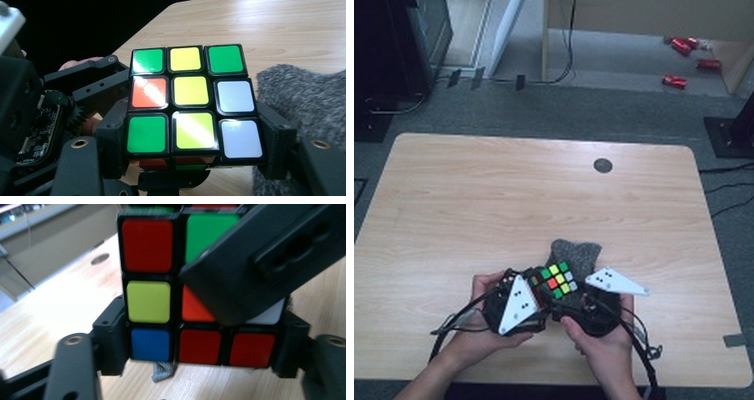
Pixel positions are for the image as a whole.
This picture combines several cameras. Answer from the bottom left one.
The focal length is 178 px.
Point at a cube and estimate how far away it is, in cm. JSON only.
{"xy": [149, 302], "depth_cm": 7.5}
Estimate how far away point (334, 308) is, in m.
0.164
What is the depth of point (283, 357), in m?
0.074
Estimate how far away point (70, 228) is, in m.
1.406
